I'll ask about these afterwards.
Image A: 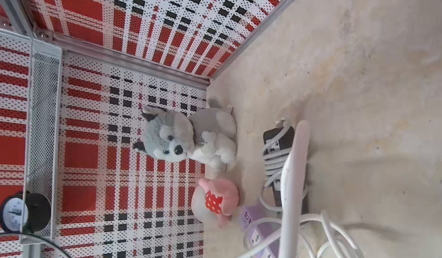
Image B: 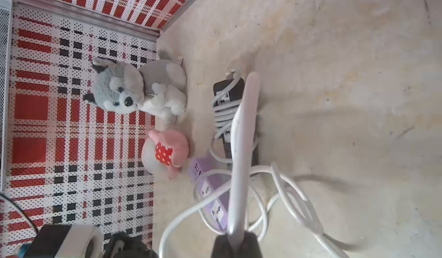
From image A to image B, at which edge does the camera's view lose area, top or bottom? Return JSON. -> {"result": "top"}
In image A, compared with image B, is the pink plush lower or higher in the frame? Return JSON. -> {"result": "lower"}
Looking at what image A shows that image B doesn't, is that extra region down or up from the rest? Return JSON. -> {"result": "up"}
